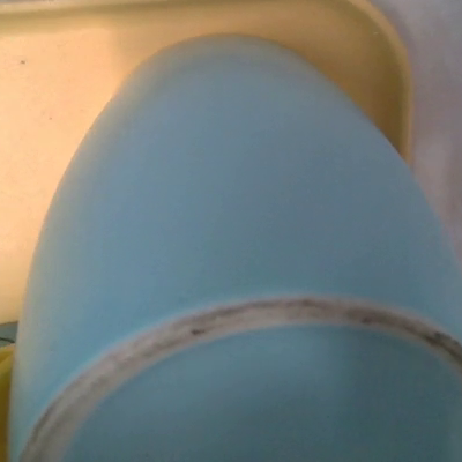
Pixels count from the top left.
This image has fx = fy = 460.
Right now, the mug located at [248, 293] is four centimetres from the gripper tips.
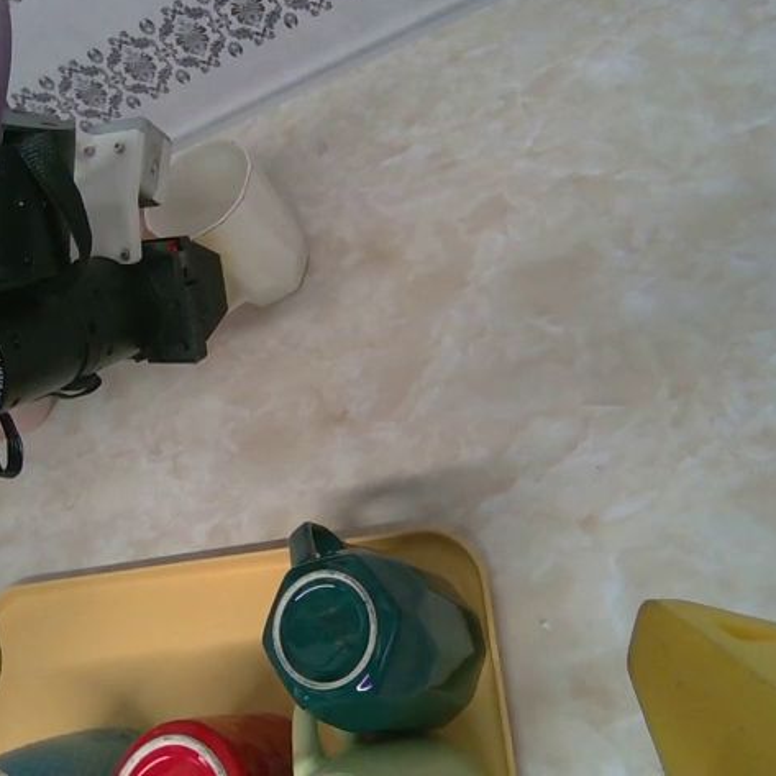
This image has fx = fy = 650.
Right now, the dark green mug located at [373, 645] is seventeen centimetres from the gripper tips.
